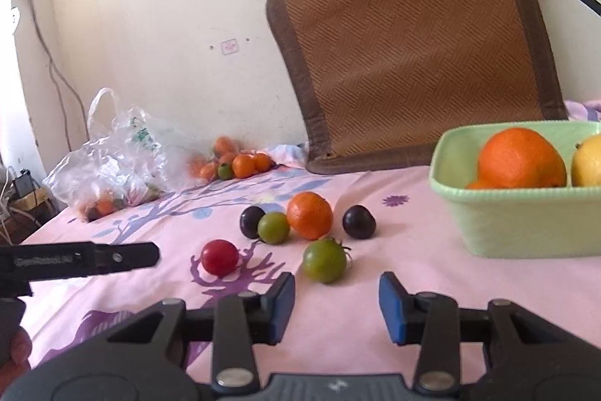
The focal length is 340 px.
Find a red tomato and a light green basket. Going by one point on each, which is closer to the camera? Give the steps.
Red tomato: at (220, 257), depth: about 24.7 cm
Light green basket: at (549, 221), depth: about 16.6 cm
Depths: 16.6 < 24.7
Answer: light green basket
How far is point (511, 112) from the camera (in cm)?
42.0
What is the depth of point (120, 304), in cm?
23.6
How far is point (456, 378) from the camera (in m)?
0.06
